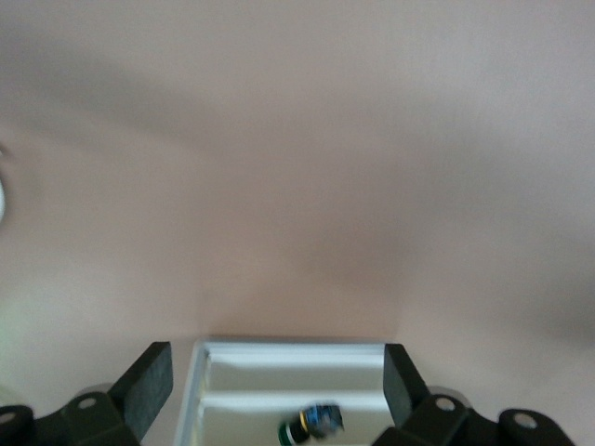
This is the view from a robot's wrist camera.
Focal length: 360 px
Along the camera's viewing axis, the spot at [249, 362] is 49.6 centimeters out.
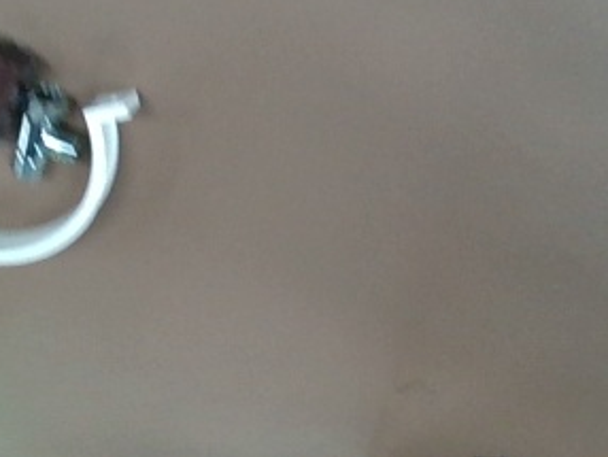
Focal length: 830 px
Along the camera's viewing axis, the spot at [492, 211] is 50.3 centimeters out.
